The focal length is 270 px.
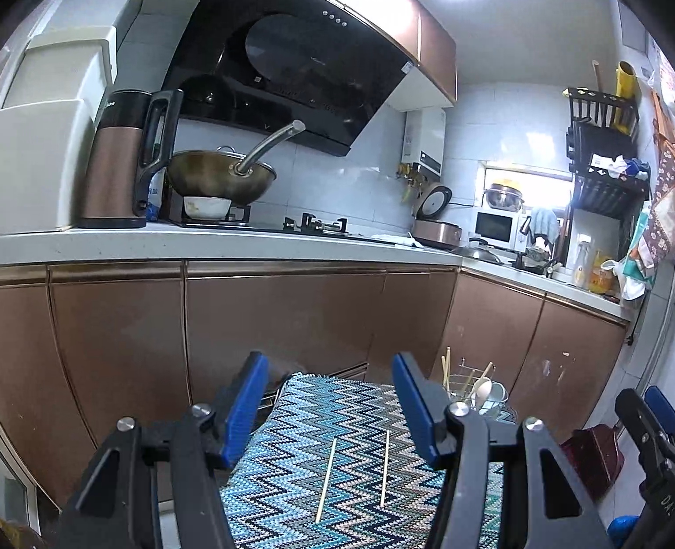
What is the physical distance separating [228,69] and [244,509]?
42.96 inches

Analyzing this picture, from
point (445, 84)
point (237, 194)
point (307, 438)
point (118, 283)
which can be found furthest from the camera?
point (445, 84)

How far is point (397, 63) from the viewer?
86.5cm

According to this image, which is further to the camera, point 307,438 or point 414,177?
point 414,177

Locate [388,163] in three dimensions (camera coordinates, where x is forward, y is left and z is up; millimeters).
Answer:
(1527, -308, 673)

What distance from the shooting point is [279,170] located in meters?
1.08

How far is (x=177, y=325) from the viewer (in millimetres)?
417

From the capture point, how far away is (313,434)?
1.467ft

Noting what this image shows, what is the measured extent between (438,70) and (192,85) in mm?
1142

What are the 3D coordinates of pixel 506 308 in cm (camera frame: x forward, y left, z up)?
(102.7, -75.0, -14.4)

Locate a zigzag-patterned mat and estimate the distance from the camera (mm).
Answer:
[334,429], 469 mm

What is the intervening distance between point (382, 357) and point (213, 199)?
2.404ft

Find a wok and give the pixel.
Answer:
(222,174)

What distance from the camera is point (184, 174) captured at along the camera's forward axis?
555 millimetres

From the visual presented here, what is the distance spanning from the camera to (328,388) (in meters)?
0.61

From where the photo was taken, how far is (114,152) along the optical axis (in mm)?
305

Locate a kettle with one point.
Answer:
(117, 164)

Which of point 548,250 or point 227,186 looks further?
point 548,250

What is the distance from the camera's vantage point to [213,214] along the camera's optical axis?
53.0cm

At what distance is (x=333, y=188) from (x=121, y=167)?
3.516ft
